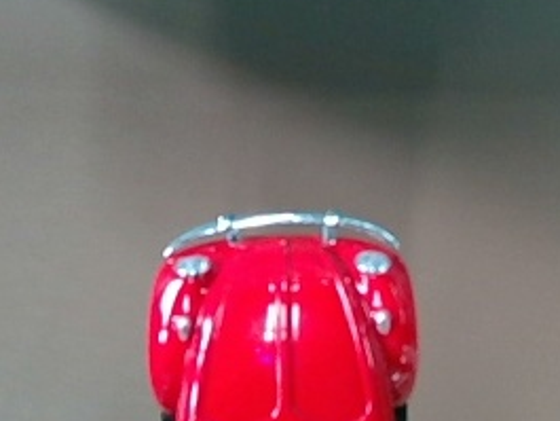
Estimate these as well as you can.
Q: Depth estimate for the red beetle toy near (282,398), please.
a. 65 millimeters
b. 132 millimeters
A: b. 132 millimeters
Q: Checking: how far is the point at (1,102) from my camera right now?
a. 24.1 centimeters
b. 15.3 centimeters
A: a. 24.1 centimeters
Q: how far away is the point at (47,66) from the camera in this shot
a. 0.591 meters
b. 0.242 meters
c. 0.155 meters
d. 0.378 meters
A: b. 0.242 meters
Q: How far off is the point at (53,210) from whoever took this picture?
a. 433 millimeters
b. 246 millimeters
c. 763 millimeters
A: b. 246 millimeters
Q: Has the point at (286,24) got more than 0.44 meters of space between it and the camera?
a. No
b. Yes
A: a. No
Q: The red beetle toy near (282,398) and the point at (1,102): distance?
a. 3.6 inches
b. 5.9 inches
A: b. 5.9 inches
